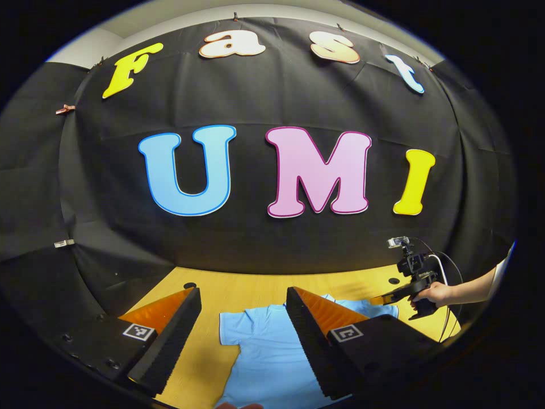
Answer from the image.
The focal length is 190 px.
**The surface at (397,208) to the surface at (325,100), how far? Tell me briefly.**
approx 48.5cm

**how about the surface at (225,275), is it farther than 30cm from the camera**
yes

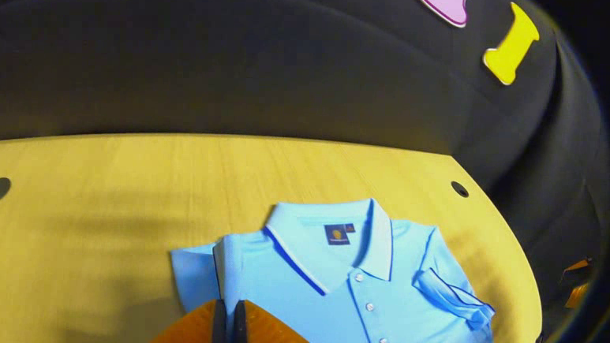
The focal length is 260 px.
**The surface at (360,118) to the surface at (305,7), how far? Tell me briefly.**
approx 22.9cm

**how about the surface at (172,121), is it farther than 20cm from the camera**
yes

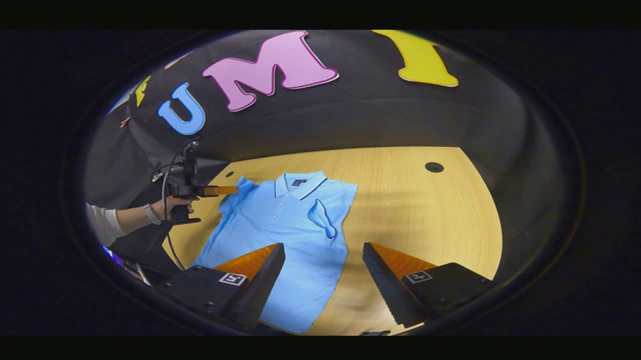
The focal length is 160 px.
**The surface at (285,225) to the surface at (430,150), how far? Tell me briefly.**
approx 56.5cm

**how about the surface at (285,225), is it farther than 55cm from the camera**
no

